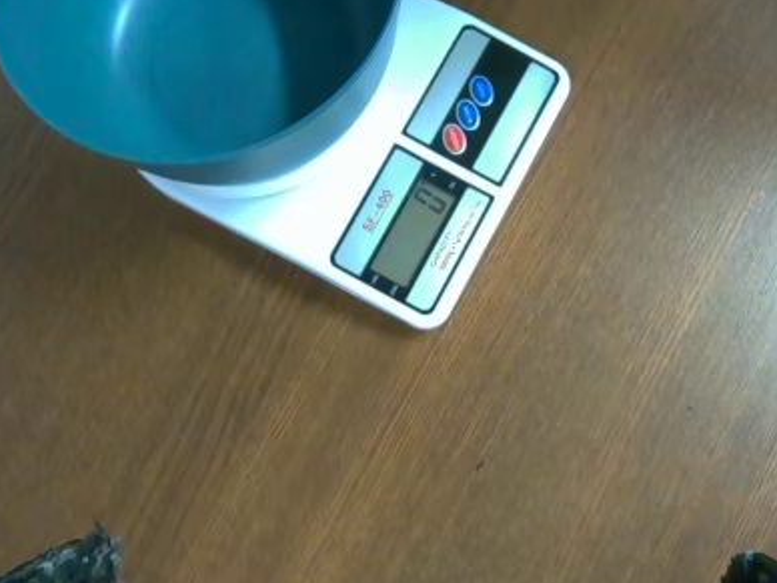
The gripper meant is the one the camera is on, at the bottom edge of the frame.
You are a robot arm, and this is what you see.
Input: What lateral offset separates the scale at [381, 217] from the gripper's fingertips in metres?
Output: 0.023 m left
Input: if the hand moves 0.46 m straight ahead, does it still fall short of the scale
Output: no
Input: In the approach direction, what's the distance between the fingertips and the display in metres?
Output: ~0.245 m
